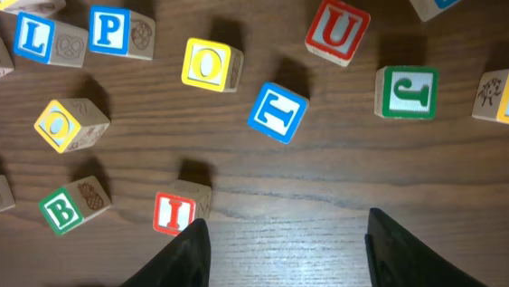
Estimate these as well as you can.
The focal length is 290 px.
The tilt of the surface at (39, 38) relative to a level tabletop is 0°.
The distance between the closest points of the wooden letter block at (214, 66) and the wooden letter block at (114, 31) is 3.9 cm.
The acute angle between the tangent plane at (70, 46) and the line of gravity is 2°.
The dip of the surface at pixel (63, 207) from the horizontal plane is 1°.
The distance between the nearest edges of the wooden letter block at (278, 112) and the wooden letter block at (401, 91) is 4.2 cm.
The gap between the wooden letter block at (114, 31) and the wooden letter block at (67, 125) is 4.4 cm.
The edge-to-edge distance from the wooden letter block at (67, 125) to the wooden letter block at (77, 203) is 2.5 cm.
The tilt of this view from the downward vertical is 17°.
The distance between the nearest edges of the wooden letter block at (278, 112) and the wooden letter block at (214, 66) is 2.0 cm.
